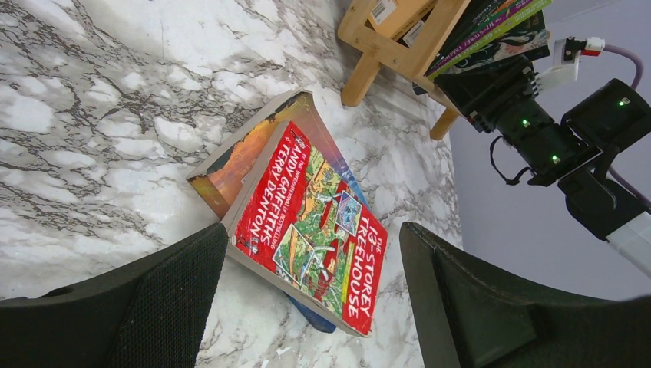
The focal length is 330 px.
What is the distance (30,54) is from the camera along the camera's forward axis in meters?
0.194

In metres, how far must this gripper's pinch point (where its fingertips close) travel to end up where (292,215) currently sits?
0.140

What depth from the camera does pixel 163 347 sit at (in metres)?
0.091

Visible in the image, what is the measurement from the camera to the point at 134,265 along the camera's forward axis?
9.4 centimetres

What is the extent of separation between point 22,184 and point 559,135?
50.3cm

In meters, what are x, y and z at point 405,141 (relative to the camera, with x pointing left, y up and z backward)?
(-0.143, 0.087, -0.618)

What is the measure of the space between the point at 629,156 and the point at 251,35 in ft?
2.525

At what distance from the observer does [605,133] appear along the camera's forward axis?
1.221 feet

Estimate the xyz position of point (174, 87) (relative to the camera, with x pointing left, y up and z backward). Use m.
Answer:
(0.123, 0.081, -0.264)

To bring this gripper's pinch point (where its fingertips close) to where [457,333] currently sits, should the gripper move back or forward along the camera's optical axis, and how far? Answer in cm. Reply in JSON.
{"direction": "back", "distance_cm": 6.1}

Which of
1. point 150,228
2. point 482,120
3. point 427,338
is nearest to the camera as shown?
point 427,338

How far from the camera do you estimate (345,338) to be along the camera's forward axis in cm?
39.2

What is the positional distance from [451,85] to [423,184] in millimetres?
237

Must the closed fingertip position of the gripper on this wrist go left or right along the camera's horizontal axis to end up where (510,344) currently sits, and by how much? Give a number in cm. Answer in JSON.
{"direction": "right", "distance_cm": 4.3}

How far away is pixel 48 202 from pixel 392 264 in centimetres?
42.5

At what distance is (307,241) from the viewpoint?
0.298 meters

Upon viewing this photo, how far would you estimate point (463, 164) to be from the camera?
86.5cm

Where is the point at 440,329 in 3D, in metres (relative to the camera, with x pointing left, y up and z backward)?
(-0.034, -0.043, -0.101)

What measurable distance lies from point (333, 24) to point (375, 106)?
14.0 cm

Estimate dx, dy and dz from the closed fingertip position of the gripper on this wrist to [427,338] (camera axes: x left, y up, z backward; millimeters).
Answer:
(-41, -33, 36)

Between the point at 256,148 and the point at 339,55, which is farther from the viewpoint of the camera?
the point at 339,55

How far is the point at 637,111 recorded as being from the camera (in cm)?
35.8

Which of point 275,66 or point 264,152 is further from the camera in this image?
point 275,66

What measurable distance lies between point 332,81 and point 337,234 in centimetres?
22.3

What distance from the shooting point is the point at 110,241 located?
213mm

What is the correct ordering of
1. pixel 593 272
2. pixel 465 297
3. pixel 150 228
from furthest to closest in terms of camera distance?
pixel 593 272
pixel 150 228
pixel 465 297

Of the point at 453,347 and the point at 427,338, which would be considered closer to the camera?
the point at 453,347
